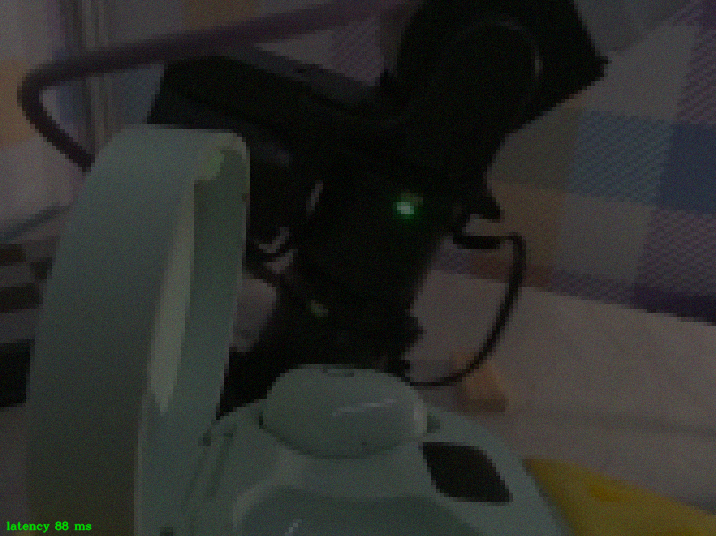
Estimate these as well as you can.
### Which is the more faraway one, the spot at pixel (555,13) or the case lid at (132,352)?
The spot at pixel (555,13).

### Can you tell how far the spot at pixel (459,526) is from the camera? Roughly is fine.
About 7 centimetres.

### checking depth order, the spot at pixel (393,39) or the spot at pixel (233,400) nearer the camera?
The spot at pixel (393,39).

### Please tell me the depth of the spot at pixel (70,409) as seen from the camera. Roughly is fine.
About 5 centimetres.

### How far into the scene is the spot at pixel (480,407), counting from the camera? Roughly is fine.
About 50 centimetres.

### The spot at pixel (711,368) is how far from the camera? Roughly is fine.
About 57 centimetres.

